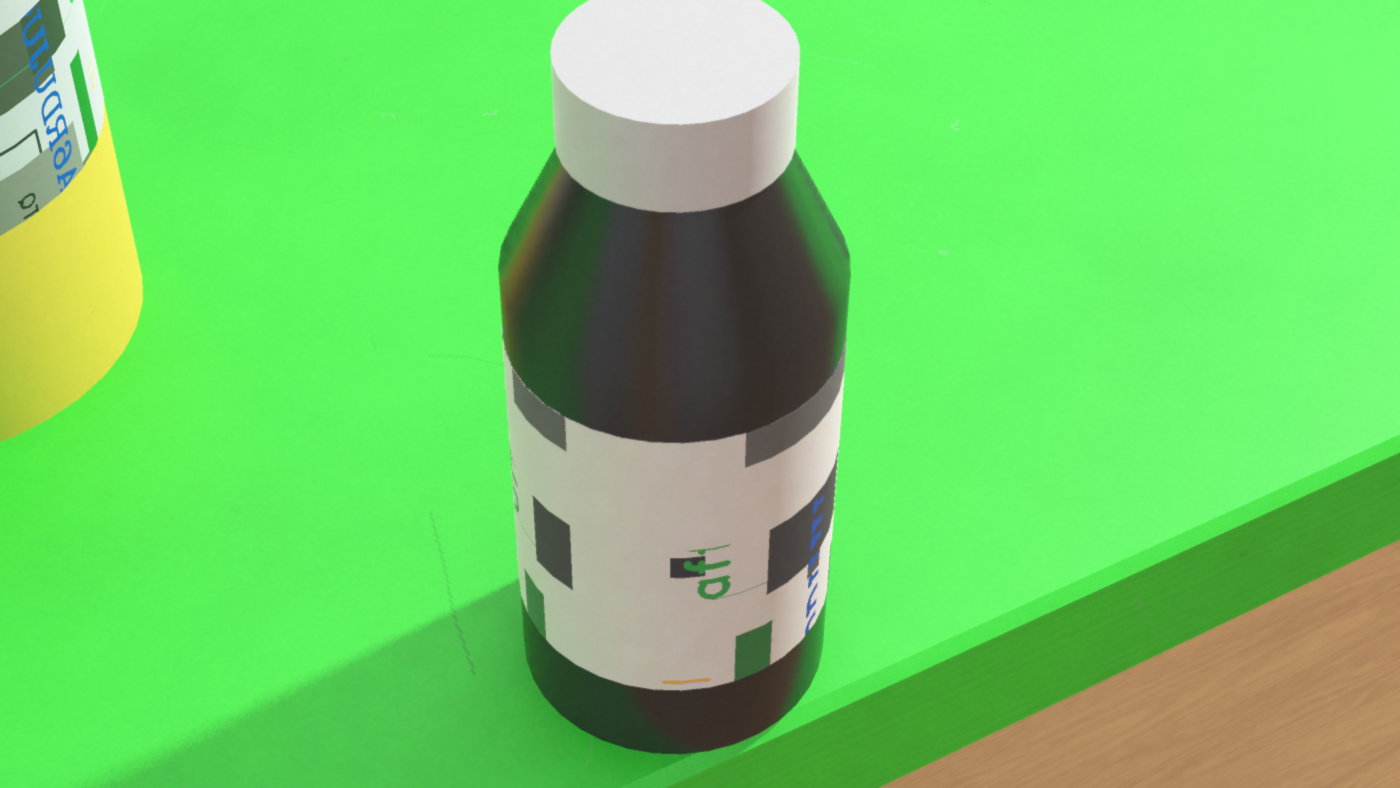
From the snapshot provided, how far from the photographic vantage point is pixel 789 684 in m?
0.32

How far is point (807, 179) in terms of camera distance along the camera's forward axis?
0.28m

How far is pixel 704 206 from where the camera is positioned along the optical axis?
0.26 m

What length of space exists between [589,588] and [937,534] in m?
0.08

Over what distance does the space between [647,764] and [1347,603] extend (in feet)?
4.43

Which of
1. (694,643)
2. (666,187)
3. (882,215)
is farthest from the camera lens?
(882,215)

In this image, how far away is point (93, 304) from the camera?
0.37 metres

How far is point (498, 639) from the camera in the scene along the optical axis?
1.107 feet

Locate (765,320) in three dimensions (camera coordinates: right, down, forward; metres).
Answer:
(0.008, -0.009, 0.271)

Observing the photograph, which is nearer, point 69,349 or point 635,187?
point 635,187

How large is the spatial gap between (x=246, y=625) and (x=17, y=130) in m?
0.08

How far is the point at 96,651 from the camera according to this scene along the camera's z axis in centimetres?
33.5

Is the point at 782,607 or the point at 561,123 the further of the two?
the point at 782,607

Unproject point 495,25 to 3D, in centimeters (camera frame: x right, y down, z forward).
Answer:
(-4.3, -7.7, 45.8)

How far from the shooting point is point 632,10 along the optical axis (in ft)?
0.89

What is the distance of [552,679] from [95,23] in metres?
0.21

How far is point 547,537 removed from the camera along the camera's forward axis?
0.30 metres
